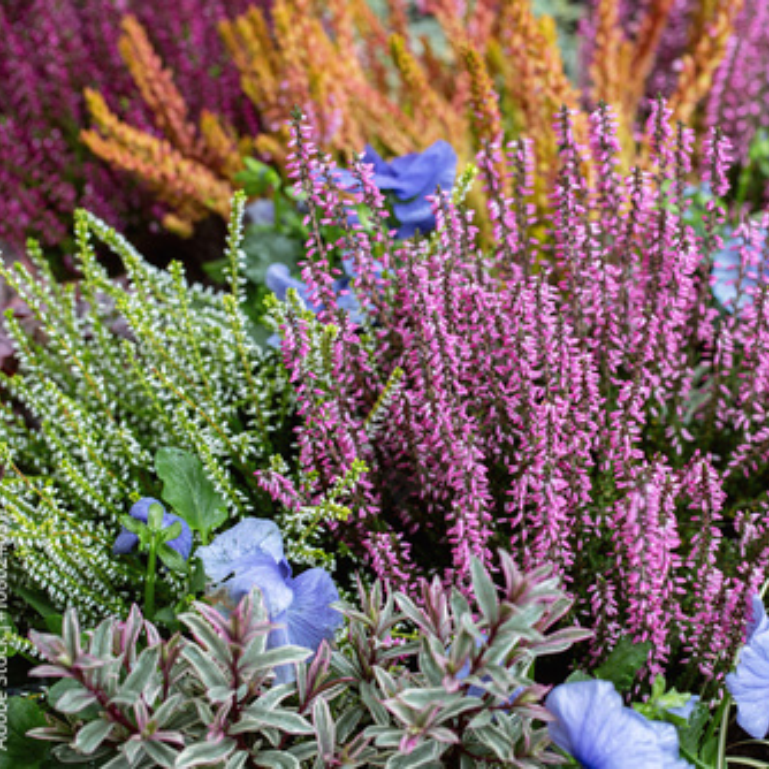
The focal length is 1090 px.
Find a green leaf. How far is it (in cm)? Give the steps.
Location: (189, 489)
Endpoints: (162, 450), (215, 528)
Span in the image = sqrt((215 - 162)^2 + (528 - 450)^2) = 94 px
Actual span ≈ 3.6 cm
Depth = focal length * actual span / span in the image = 1090 * 3.6 / 94 = 41.7 cm
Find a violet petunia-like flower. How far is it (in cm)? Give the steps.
Location: (275, 583)
Endpoints: (222, 535), (328, 638)
Span in the image = sqrt((328 - 222)^2 + (638 - 535)^2) = 148 px
Actual span ≈ 5.4 cm
Depth = focal length * actual span / span in the image = 1090 * 5.4 / 148 = 39.8 cm
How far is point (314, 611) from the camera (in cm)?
39.9
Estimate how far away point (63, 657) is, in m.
0.323
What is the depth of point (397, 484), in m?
0.468
